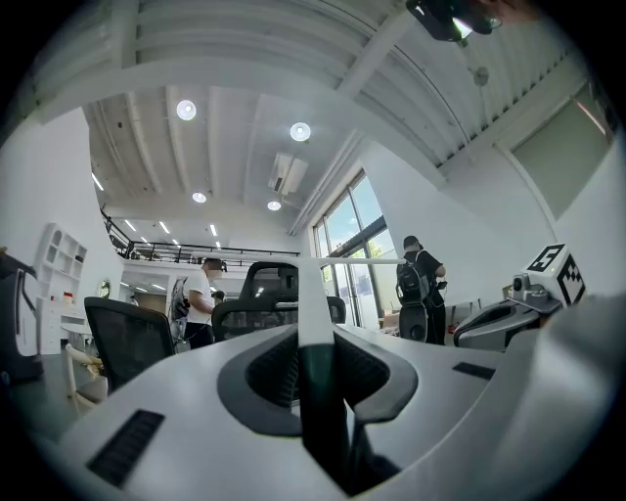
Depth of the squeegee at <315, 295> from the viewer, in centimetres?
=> ~10.6 centimetres.
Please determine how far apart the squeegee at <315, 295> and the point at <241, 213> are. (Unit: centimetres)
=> ~661.5 centimetres.
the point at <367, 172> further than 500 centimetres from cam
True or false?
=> False.
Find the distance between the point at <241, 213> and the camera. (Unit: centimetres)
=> ~577.0 centimetres.
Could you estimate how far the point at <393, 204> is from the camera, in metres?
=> ~2.625 metres.
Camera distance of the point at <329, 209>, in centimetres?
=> ~533.4 centimetres.
